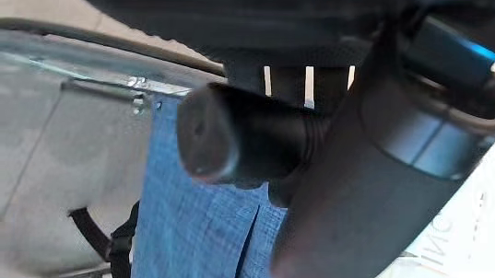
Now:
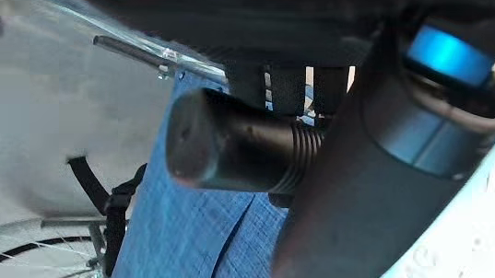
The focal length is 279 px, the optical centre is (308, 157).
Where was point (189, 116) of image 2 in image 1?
on the gripper
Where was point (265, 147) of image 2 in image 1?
on the gripper
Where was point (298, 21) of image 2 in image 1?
on the gripper
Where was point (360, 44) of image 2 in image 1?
on the gripper
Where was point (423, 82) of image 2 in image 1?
on the gripper
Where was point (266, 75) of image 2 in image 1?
on the gripper
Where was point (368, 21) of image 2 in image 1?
on the gripper
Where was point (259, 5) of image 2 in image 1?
on the gripper
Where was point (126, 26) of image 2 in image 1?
on the gripper
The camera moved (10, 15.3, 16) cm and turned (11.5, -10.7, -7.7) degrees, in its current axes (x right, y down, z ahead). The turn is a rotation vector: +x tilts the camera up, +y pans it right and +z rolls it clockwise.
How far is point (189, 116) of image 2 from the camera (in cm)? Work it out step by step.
Match in image 1: it moves with the camera, so can't triangulate
Depth by eye ~ 8.6 cm
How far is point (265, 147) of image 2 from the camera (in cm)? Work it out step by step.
Match in image 1: it moves with the camera, so can't triangulate
Depth by eye ~ 8.8 cm
